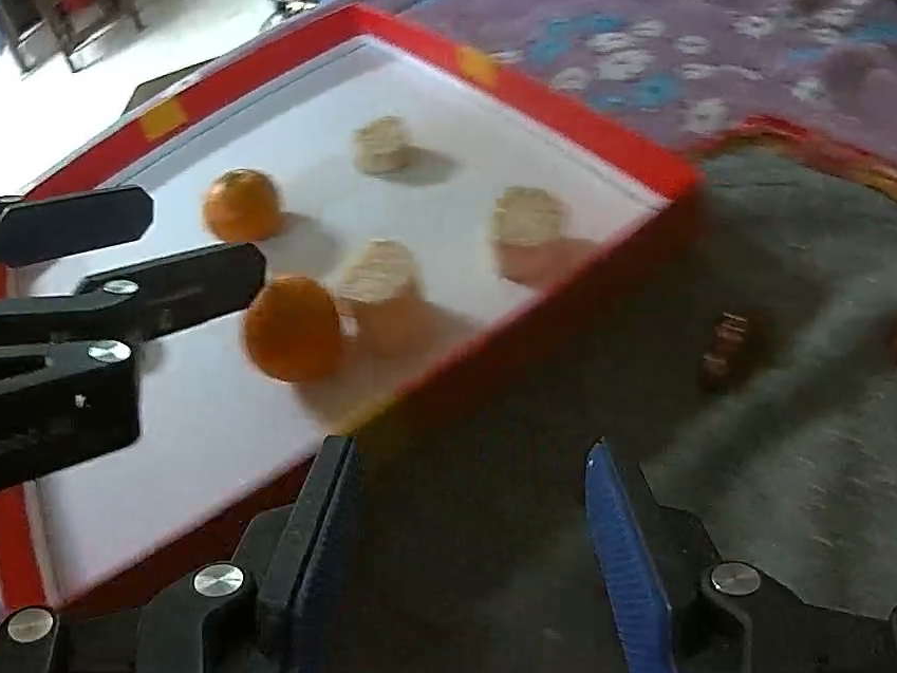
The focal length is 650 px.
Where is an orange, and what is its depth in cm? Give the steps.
Location: (291, 330)
Edge pixels: (292, 276), (292, 382)
Size in the image = 382 - 276 = 106 px
Physical size ≈ 3.3 cm
Depth = focal length * physical size / size in the image = 650 * 3.3 / 106 = 20.2 cm
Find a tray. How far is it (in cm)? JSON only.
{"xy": [97, 535], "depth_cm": 18.5}
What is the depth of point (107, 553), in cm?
18.0
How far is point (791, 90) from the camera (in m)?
0.28
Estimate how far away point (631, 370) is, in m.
0.20
